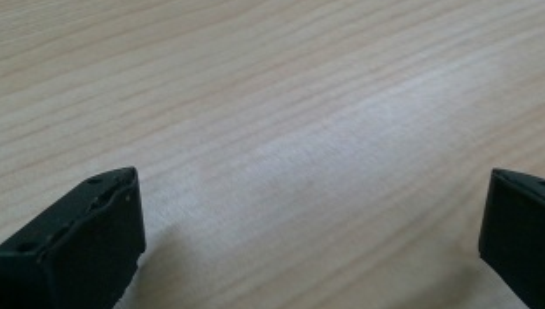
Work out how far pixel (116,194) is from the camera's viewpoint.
approx. 0.077m
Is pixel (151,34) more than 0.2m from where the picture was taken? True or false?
false
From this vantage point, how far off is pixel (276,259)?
approx. 0.102m
